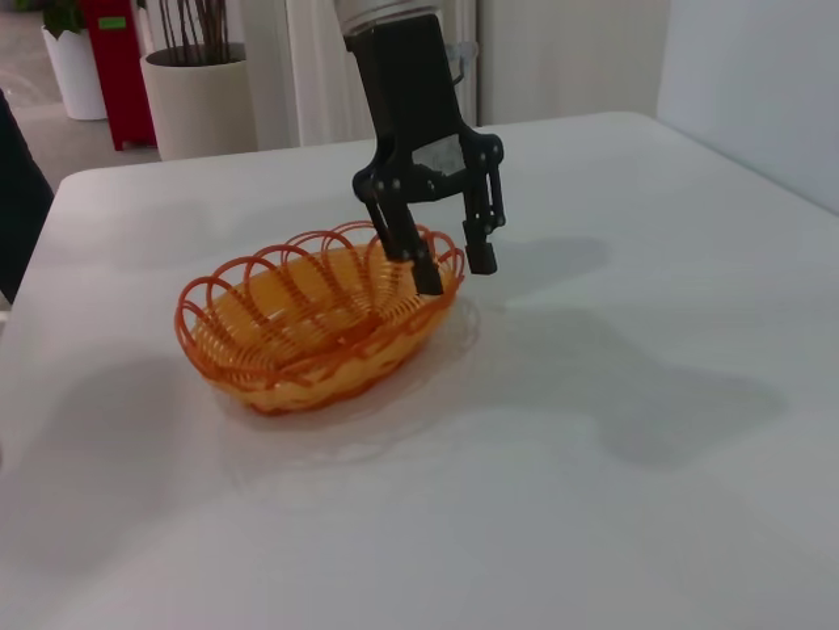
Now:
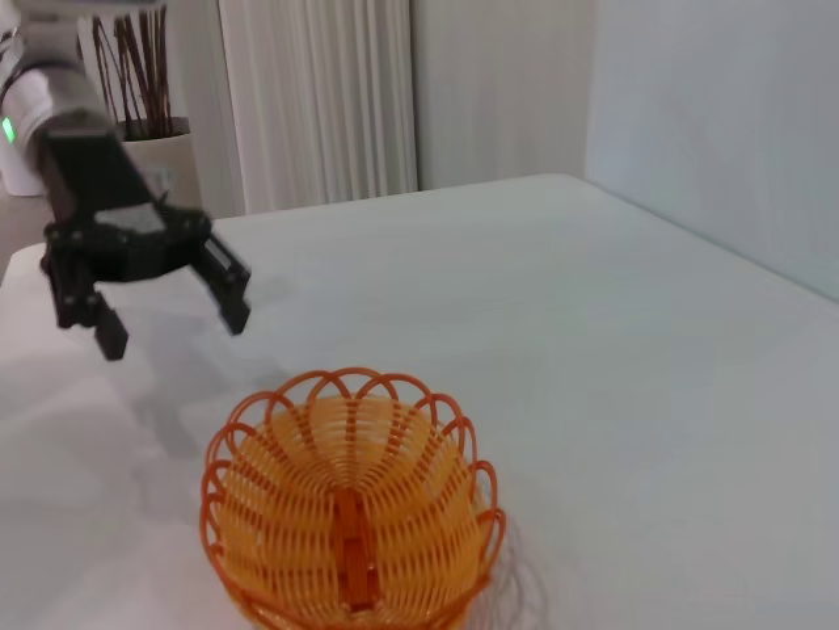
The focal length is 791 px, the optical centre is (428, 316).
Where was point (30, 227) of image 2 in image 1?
[91, 151]
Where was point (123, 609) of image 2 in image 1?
[158, 556]
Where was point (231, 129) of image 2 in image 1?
[288, 57]
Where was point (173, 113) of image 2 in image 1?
[230, 38]
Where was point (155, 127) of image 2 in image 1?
[212, 53]
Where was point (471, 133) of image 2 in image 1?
[535, 68]
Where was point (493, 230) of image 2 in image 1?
[555, 173]
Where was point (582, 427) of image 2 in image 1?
[643, 391]
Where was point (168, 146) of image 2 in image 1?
[225, 72]
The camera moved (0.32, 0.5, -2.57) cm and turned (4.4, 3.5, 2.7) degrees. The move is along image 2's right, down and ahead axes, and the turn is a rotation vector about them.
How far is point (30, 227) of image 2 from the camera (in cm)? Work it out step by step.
Same point in image 1: (91, 151)
Lens distortion: small
Without the rotation = (91, 151) rotated by (-4.4, -3.5, -2.7) degrees = (31, 227)
Disparity in x = 31 - 30 = 1 px, too small to triangulate
Estimated depth ≈ 315.8 cm
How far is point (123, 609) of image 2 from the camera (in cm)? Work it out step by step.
Same point in image 1: (158, 556)
Lens distortion: small
Without the rotation = (158, 556) rotated by (-4.4, -3.5, -2.7) degrees = (108, 645)
Disparity in y = 645 - 609 = 36 px
Pixels from centre = 645 - 316 = 329 px
Depth = (focal length · move down - pixels from centre · move ahead) / disparity = (791 · 0.5 - 329 · (-2.57)) / 36 = (395.5 - (-845.53)) / 36 = 1241.03 / 36 = 34.5 cm
